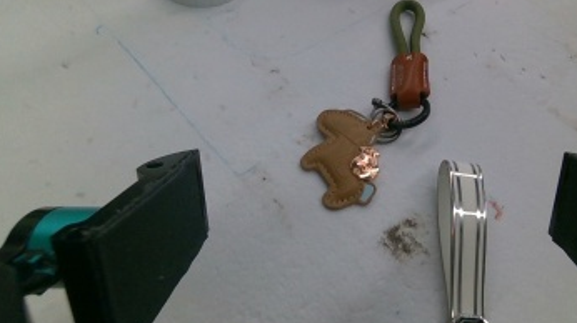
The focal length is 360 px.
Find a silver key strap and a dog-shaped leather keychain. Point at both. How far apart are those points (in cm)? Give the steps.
Silver key strap: pixel (462, 237), depth ≈ 16.2 cm
Dog-shaped leather keychain: pixel (346, 154), depth ≈ 19.1 cm
Offset in the image plane ≈ 6.4 cm
Depth offset = 19.1 − 16.2 = 2.9 cm
Distance = √(offset in the image plane² + depth offset²) = √(6.4² + 2.9²) = 7.0 cm
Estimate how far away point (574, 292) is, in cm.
17.2
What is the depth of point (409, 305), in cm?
15.9
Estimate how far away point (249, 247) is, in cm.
16.5
